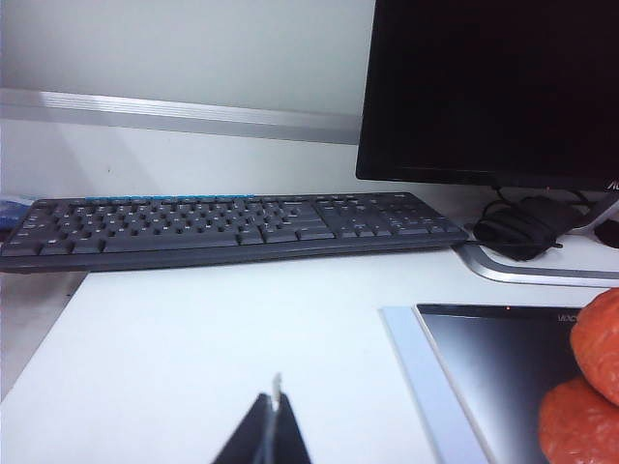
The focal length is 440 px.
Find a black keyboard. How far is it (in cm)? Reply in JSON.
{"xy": [68, 234], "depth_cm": 39.7}
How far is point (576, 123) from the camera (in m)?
0.419
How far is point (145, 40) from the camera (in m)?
0.535
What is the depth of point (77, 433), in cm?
23.3
